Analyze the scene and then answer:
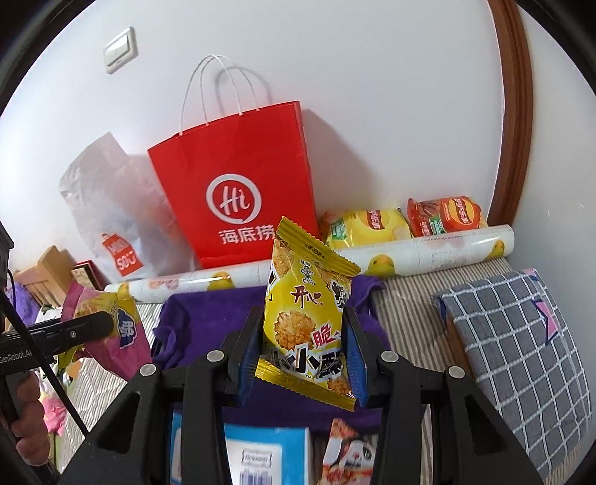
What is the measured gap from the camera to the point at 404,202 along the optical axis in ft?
1.489

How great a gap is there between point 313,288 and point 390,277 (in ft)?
0.930

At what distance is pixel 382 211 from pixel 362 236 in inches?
2.93

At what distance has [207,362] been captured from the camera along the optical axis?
0.072 m

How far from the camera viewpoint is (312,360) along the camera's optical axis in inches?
3.57

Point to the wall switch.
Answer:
(120, 50)

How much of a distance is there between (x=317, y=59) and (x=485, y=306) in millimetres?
460

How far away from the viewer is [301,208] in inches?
13.25

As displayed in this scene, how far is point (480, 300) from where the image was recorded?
253 mm

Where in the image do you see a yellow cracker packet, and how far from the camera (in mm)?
(309, 321), 92 mm

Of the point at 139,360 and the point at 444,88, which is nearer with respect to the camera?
the point at 139,360

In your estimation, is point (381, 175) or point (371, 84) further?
point (381, 175)

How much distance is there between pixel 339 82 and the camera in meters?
0.307

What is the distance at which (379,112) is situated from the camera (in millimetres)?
340

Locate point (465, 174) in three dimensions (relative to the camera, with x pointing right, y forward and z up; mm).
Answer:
(368, 402, 180)

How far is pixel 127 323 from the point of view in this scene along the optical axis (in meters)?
0.147

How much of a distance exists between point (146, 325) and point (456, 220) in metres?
0.644

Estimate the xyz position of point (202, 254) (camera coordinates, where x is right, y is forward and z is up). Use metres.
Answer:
(-0.186, 0.401, 0.000)

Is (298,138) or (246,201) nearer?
(298,138)
